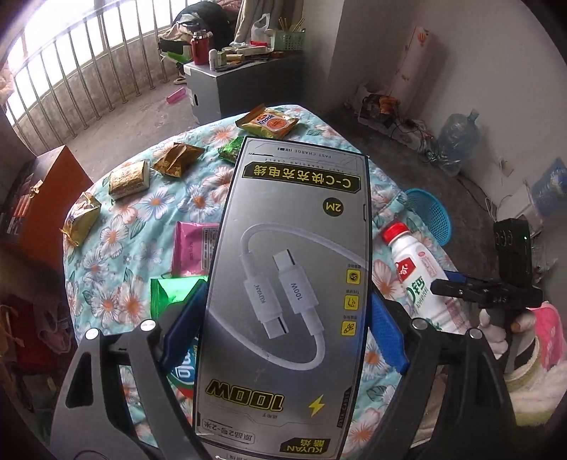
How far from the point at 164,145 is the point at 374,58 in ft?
5.191

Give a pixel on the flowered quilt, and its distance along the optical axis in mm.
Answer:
[141, 226], 264 mm

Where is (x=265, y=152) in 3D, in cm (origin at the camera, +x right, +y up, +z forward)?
(-1.2, 4.3, 12.4)

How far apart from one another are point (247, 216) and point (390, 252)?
0.261m

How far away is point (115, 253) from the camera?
0.243m

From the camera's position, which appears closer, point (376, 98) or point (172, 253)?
point (172, 253)

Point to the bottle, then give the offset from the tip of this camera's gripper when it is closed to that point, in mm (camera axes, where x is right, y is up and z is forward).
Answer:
(418, 276), offset (168, -30, 102)

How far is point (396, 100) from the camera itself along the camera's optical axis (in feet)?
3.563

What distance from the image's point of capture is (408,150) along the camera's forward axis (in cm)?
120.3

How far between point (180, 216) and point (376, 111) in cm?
126.3

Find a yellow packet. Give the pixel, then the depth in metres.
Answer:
(267, 122), 0.386 metres

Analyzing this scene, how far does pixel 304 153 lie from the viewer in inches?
4.92

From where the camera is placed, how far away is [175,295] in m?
0.205

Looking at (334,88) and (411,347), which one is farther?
(334,88)

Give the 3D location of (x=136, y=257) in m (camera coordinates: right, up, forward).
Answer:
(-0.201, -0.044, 0.242)

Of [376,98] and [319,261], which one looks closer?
[319,261]

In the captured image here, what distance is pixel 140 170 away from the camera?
29.6cm

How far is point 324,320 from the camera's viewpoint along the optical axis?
0.292 ft

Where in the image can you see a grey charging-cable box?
(294,283)

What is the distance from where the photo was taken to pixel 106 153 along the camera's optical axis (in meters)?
1.022

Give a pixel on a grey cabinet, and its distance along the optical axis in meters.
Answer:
(244, 85), 0.852 meters

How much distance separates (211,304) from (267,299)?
0.086ft

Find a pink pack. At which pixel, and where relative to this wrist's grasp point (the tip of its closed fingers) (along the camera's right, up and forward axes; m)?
(193,247), offset (-0.109, 0.008, 0.112)
